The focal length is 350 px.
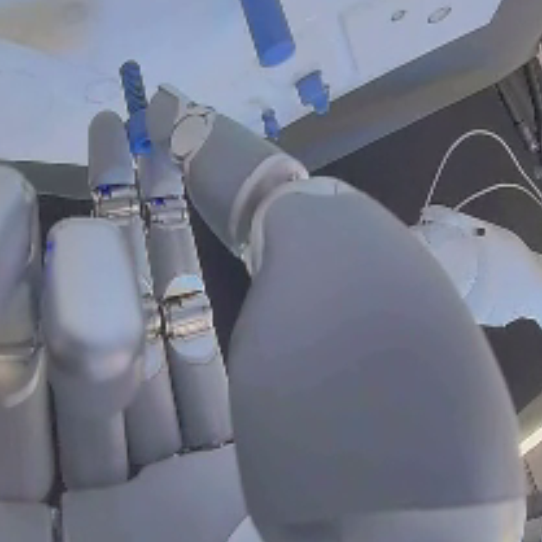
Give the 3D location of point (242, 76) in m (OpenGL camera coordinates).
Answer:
(-0.020, 0.116, -0.243)

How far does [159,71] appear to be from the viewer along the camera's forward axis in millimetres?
193

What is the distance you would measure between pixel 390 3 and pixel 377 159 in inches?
22.48

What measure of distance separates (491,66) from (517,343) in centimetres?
80.7

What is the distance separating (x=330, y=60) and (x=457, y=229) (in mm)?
225

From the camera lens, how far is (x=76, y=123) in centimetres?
20.3

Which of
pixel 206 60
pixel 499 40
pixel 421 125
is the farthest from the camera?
pixel 421 125

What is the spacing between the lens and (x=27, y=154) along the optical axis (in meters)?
0.20

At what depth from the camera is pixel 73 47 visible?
140 mm

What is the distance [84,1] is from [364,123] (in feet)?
1.72

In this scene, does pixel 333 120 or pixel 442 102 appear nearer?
pixel 333 120

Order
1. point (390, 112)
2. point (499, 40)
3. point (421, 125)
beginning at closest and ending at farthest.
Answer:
1. point (499, 40)
2. point (390, 112)
3. point (421, 125)

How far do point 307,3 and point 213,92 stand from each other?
0.09 meters

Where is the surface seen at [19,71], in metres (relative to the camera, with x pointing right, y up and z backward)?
(-0.124, 0.078, -0.133)

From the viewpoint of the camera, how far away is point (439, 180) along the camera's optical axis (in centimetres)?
73.6

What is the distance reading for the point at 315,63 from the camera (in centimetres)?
26.0

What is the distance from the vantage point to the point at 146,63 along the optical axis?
0.18 m

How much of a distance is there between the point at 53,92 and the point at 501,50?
1.864 feet

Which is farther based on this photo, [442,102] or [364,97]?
[442,102]

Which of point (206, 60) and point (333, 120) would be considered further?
point (333, 120)

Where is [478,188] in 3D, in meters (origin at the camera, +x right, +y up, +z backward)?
(0.476, 0.143, -0.714)

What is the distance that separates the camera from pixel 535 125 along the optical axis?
656mm

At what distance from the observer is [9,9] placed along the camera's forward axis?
0.324ft
